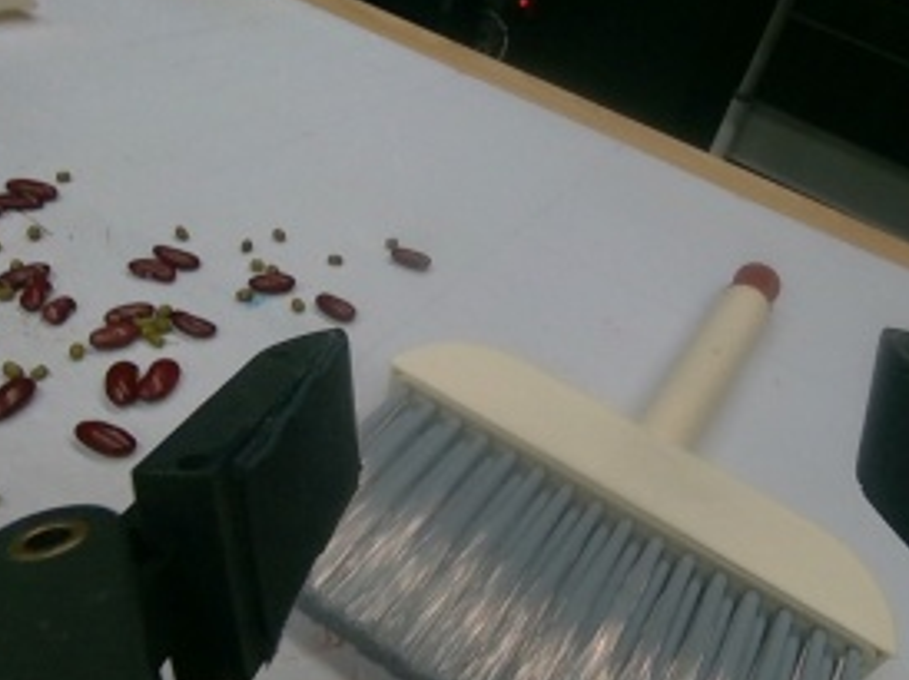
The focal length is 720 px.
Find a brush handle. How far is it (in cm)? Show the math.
Pixel: (678, 412)
Edge pixels: (690, 338), (738, 368)
Span in the image = √((738 − 690)² + (368 − 338)²) = 57 px
Actual span ≈ 2.2 cm
Distance = focal length × actual span / span in the image = 720 × 2.2 / 57 = 27.8 cm
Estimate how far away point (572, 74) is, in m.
1.951
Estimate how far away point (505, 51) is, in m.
2.002
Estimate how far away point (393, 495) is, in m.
0.192
